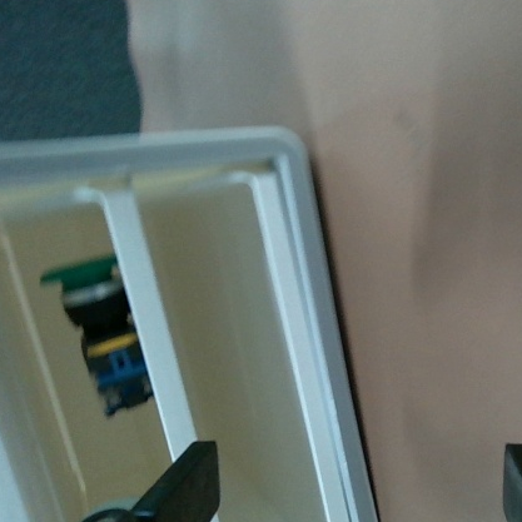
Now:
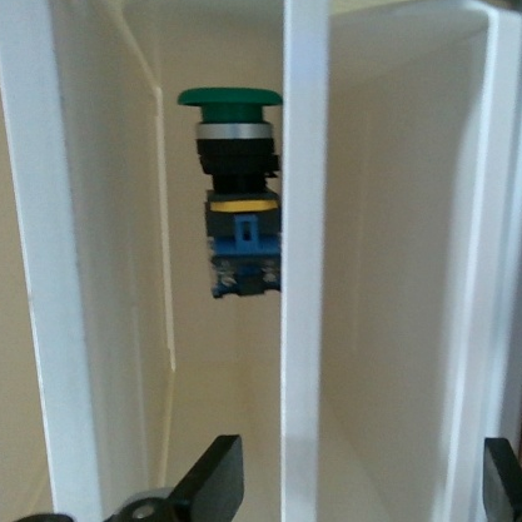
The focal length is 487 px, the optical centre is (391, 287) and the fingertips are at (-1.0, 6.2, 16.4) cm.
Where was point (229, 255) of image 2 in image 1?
[111, 382]
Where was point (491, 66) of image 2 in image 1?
[262, 213]
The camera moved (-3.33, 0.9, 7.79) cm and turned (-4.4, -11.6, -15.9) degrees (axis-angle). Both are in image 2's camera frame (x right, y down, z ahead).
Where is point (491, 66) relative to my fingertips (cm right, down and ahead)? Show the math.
Match in image 1: (262, 213)
Lens distortion: small
With the camera's turn undone = (262, 213) rotated by (4.4, 11.6, 15.9) degrees = (391, 158)
Shift in x = 391 − 491 = -100 px
Pixels from centre = 391 − 391 = 0 px
Depth = (focal length × move right − pixels from centre × move ahead) / shift = (487 × (-3.33) − 0 × 7.79) / (-100) = (-1621.71 − 0) / (-100) = -1621.71 / (-100) = 16.2 cm
Right of the camera = (x − centre x) × depth / focal length = (491 − 391) × 16.2 / 487 = 3.3 cm
Down from the camera = (y − centre y) × depth / focal length = (66 − 287) × 16.2 / 487 = -7.4 cm
Offset = (right, down, depth) − fingertips = (3.3, -7.4, 16.2) − (-1.0, 6.2, 16.4) = (4.3, -13.6, -0.2) cm
If I closed now, would that point be between the fingertips? no
